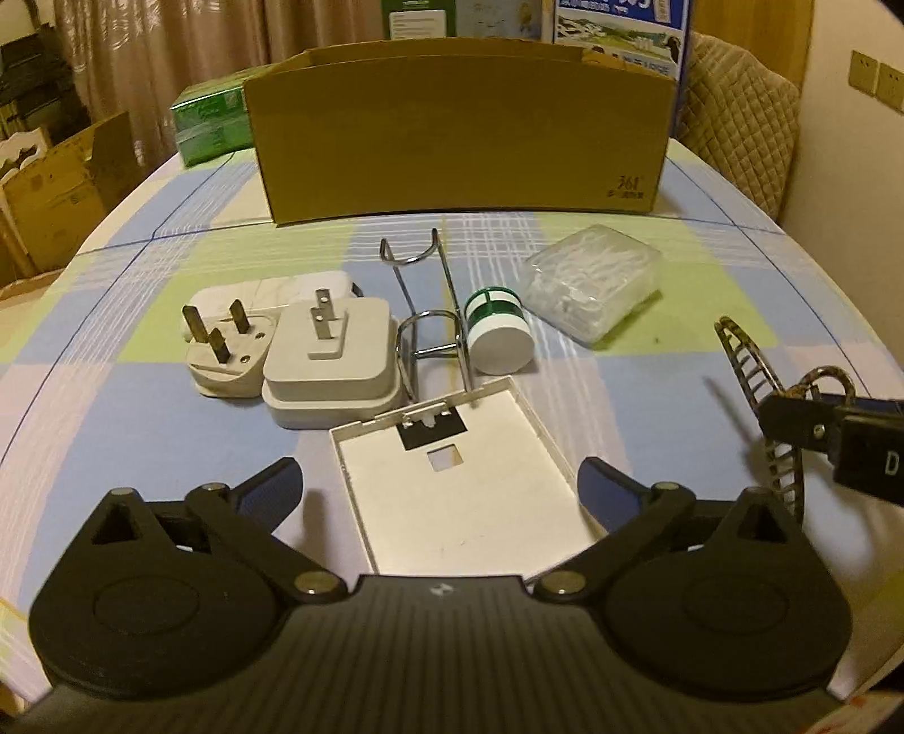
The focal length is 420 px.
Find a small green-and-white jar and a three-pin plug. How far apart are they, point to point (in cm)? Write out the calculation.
Small green-and-white jar: pixel (500, 332), depth ≈ 19.0 cm
Three-pin plug: pixel (226, 355), depth ≈ 18.7 cm
Difference in the image plane ≈ 13.2 cm
Depth difference = 19.0 − 18.7 = 0.3 cm
Straight-line distance = √(difference in the image plane² + depth difference²) = √(13.2² + 0.3²) = 13.2 cm
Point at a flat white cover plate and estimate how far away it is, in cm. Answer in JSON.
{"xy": [452, 480], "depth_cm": 16.6}
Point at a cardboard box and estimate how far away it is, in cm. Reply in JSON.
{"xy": [458, 129], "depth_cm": 27.6}
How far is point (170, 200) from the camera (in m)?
0.39
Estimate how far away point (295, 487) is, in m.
0.13
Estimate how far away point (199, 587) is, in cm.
5.2
